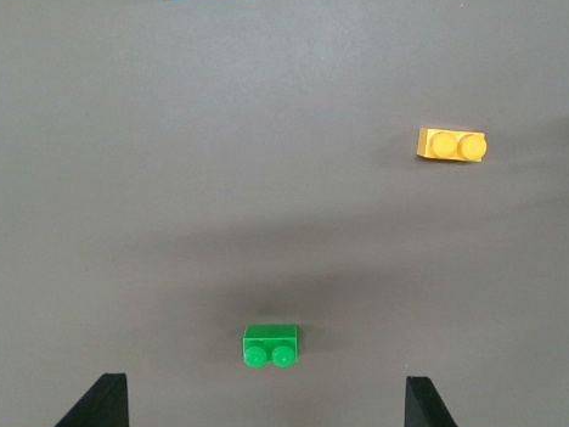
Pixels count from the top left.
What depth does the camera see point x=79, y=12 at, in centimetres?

Roughly 51.5 cm

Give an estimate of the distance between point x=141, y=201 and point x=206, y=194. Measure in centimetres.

Roughly 7.7 cm

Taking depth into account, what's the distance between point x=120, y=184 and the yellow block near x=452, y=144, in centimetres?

Roughly 37.5 cm

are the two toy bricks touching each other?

no, they're apart

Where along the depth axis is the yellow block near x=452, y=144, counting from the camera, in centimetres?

Roughly 48.6 cm

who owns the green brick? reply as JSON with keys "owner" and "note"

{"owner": null, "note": "can't tell from the photo"}

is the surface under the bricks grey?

yes, it's grey

